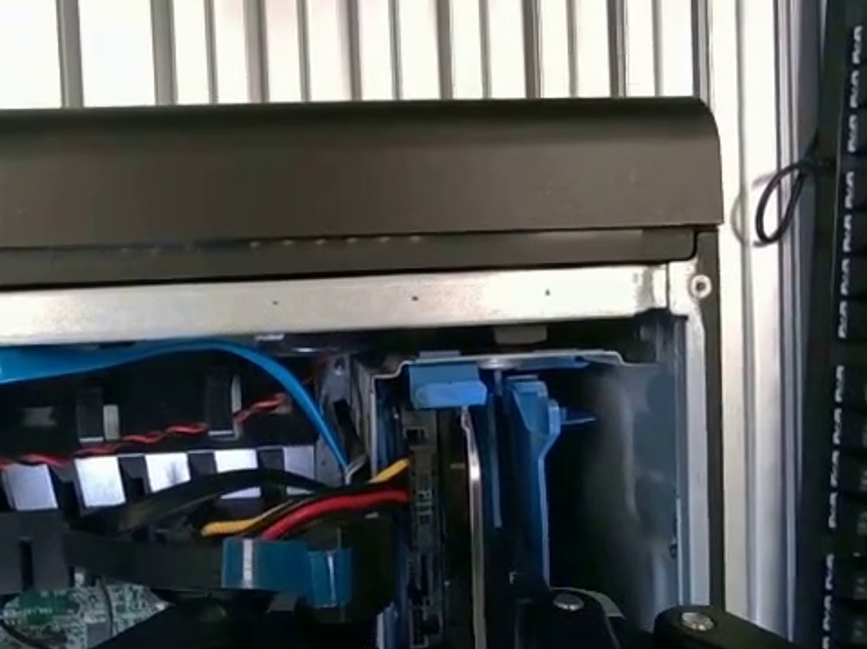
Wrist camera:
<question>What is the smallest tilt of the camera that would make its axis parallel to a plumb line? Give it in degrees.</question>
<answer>9</answer>
